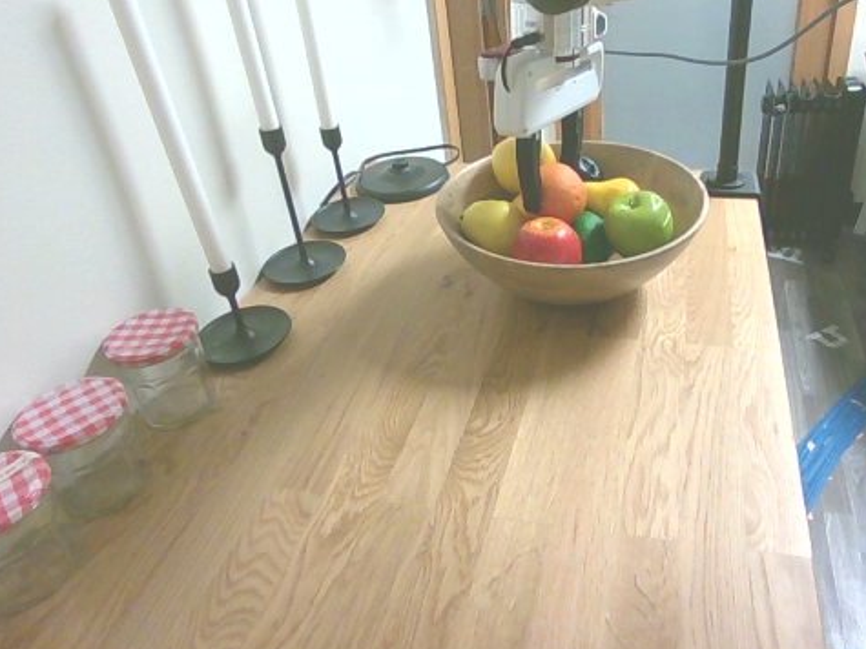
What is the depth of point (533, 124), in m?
0.731
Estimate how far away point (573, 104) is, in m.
0.806
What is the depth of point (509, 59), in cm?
69.6
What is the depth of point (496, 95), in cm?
71.5
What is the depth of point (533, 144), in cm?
75.9
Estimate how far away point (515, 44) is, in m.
0.698
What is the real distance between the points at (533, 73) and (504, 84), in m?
0.033
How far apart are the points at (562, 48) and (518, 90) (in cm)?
7.3
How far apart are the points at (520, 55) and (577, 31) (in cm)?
6.7
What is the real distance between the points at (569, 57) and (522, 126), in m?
0.102
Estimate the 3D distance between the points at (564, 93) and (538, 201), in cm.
12.0
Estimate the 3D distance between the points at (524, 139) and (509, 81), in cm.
7.6
